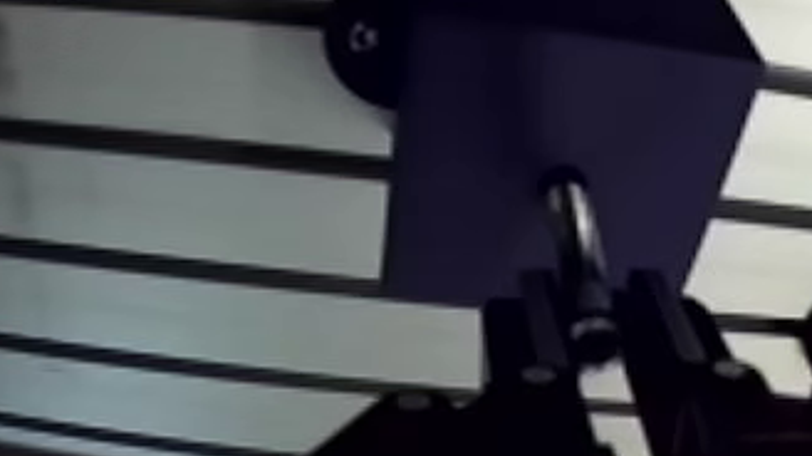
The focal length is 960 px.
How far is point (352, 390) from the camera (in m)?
0.358
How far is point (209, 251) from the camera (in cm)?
31.5
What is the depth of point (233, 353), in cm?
34.4
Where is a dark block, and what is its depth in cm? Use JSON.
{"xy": [583, 58], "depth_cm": 19.1}
